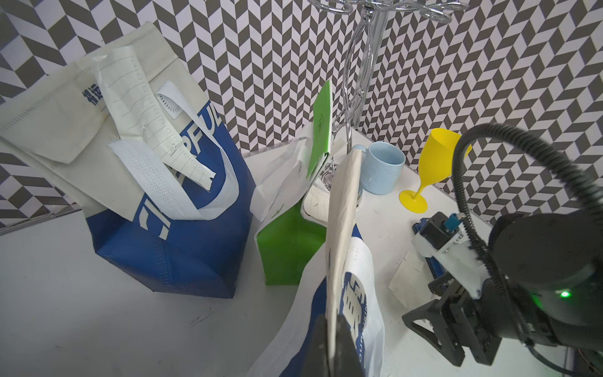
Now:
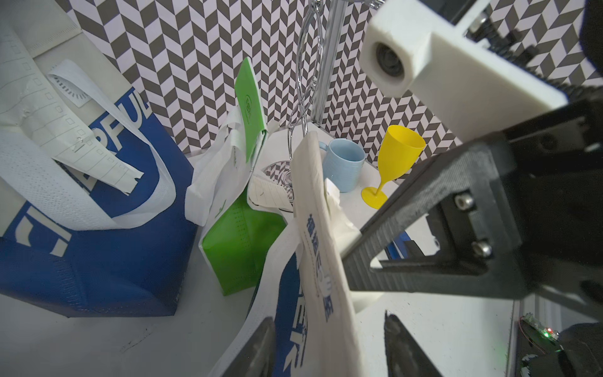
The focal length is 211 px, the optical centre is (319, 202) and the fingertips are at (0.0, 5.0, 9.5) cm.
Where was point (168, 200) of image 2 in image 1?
[233, 198]
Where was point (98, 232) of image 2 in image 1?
[187, 221]
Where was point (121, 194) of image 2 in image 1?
[204, 191]
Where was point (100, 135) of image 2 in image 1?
[186, 141]
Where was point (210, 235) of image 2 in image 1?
[265, 230]
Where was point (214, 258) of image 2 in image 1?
[264, 251]
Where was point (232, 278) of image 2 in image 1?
[276, 271]
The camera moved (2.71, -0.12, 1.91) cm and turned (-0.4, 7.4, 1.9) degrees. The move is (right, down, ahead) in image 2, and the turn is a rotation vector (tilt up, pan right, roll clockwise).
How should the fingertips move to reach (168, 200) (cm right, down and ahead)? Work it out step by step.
In image 1: (233, 198)
Lens distortion: small
With the camera's turn undone = (233, 198) rotated by (0.4, -7.4, -1.9) degrees = (199, 200)
Disparity in x = 199 − 168 = 31 px
Pixels from centre = 199 − 319 = -120 px
Depth = (focal length × move right − pixels from centre × move ahead) / disparity = (211 × 2.71 − (-120) × 1.91) / 31 = (571.81 − (-229.2)) / 31 = 801.01 / 31 = 25.8 cm
Right of the camera = (x − centre x) × depth / focal length = (168 − 319) × 25.8 / 211 = -18.5 cm
Down from the camera = (y − centre y) × depth / focal length = (200 − 202) × 25.8 / 211 = -0.2 cm
From the fingertips = (right, down, depth) − fingertips = (-18.5, -0.2, 25.8) − (0.0, 5.0, 9.5) = (-18.5, -5.2, 16.3) cm
Between the fingers? no
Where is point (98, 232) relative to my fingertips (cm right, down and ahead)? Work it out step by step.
In image 1: (187, 221)
Lens distortion: small
With the camera's turn undone = (187, 221) rotated by (0.4, -7.4, -1.9) degrees = (146, 227)
Disparity in x = 146 − 98 = 48 px
Pixels from centre = 146 − 319 = -173 px
Depth = (focal length × move right − pixels from centre × move ahead) / disparity = (211 × 2.71 − (-173) × 1.91) / 48 = (571.81 − (-330.43)) / 48 = 902.24 / 48 = 18.8 cm
Right of the camera ≈ -19.9 cm
Down from the camera ≈ 2.5 cm
From the fingertips = (right, down, depth) − fingertips = (-19.9, 2.5, 18.8) − (0.0, 5.0, 9.5) = (-19.9, -2.5, 9.3) cm
Between the fingers? no
